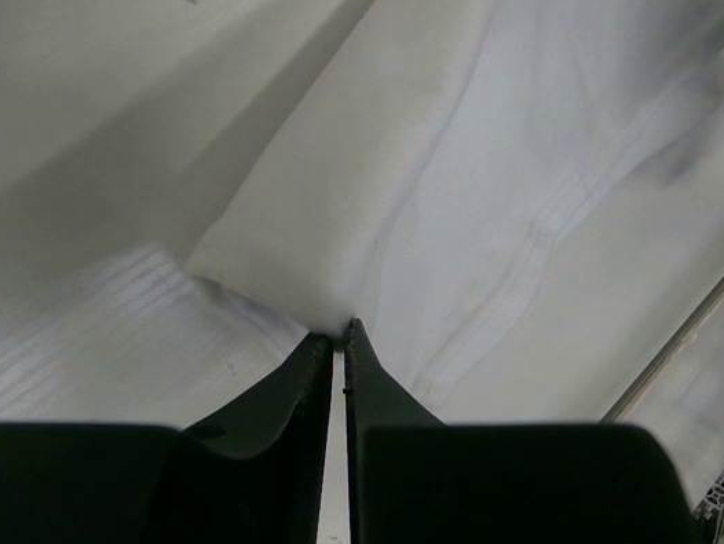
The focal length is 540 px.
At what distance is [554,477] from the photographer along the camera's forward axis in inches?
1.26

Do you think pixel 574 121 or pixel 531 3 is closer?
pixel 531 3

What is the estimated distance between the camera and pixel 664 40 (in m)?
0.269

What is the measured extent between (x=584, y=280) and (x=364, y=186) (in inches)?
8.54

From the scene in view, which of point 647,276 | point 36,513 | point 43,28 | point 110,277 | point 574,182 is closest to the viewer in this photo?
point 36,513

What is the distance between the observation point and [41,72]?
0.130 meters

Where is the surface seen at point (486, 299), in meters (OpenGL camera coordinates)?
(0.063, -0.014, -0.274)

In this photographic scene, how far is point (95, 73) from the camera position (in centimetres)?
13.7

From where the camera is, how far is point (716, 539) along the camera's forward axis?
3.079 feet

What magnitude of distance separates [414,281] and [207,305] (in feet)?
0.303

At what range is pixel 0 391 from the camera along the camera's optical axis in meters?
0.152

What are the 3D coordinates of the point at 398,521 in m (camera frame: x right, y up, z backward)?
(0.002, -0.014, -0.030)

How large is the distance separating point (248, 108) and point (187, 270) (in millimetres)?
55

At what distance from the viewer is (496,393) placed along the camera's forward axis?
0.324 m

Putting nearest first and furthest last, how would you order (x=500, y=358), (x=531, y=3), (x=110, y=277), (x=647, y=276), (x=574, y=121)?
(x=110, y=277) < (x=531, y=3) < (x=574, y=121) < (x=500, y=358) < (x=647, y=276)

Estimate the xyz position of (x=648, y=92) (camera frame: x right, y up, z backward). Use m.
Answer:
(0.150, 0.094, -0.280)

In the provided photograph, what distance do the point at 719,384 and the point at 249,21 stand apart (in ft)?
2.241

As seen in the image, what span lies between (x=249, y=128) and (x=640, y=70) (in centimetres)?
20.6

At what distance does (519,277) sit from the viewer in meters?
0.286

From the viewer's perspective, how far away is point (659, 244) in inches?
15.26

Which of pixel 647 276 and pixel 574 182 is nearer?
pixel 574 182

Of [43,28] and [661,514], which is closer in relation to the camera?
[661,514]

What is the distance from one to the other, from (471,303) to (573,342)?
0.130 meters
